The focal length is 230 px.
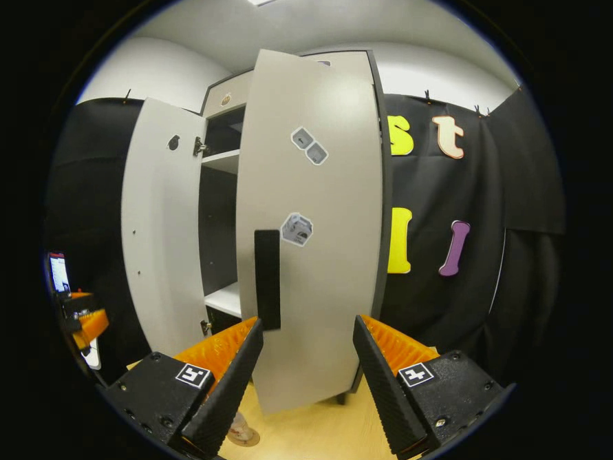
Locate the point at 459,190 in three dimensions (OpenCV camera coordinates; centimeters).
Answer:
(69.7, -21.0, 79.6)

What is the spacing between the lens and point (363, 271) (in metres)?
0.358

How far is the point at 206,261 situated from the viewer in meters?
0.630

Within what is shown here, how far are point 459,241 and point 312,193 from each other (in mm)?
851

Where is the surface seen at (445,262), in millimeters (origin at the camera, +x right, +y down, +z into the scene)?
(624, 160, 823)

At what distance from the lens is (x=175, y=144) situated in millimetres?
473

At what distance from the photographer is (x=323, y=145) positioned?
12.09 inches

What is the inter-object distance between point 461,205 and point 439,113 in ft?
1.781

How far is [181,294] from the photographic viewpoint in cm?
52.9

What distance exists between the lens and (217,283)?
676mm

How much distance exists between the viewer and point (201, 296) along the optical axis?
1.967 feet

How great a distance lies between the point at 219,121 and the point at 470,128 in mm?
1149

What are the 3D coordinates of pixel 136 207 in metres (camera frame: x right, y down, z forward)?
(-0.402, -0.065, 0.398)

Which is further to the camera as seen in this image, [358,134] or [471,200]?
[471,200]

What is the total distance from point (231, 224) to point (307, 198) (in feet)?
1.681

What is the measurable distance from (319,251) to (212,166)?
0.509 meters

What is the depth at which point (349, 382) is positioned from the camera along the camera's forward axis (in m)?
0.396

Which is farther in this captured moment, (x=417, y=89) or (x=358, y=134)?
(x=417, y=89)

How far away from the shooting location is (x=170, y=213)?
19.63 inches

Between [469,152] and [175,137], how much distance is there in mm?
1192

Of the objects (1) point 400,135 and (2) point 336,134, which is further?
(1) point 400,135
